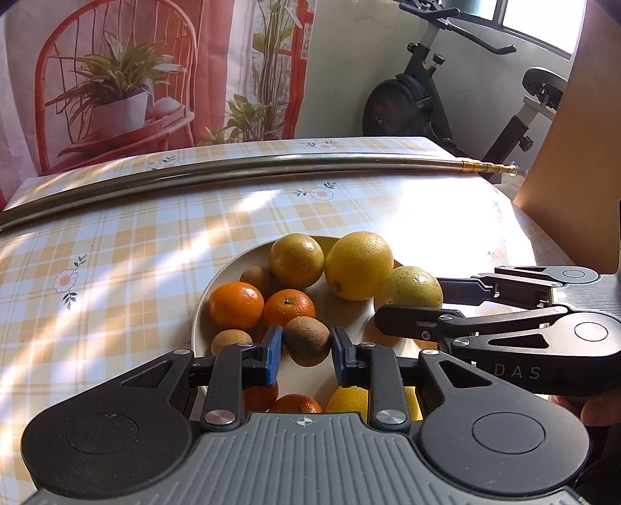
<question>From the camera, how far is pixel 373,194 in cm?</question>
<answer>38.8</answer>
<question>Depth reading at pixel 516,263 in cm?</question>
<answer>33.1</answer>
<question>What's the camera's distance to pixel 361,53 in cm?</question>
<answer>120.6</answer>
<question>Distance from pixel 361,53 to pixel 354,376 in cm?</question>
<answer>160.2</answer>
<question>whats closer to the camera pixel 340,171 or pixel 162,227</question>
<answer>pixel 162,227</answer>
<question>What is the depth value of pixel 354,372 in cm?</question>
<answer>10.5</answer>
